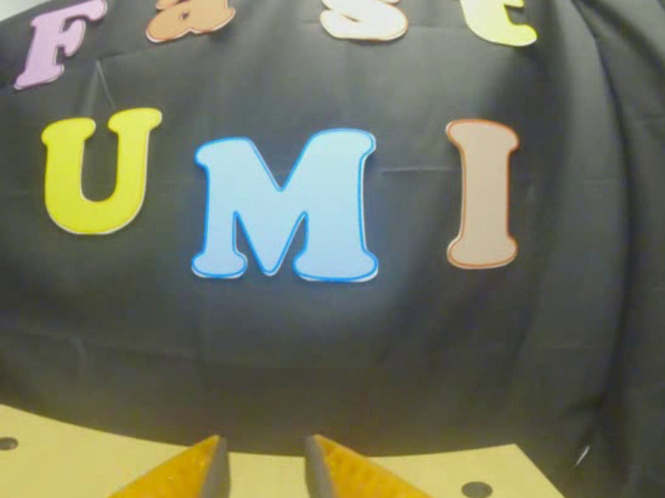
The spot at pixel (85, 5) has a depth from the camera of 0.644m.
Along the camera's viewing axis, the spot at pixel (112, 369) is 0.671m out.
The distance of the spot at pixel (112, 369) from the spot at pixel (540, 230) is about 0.920m.
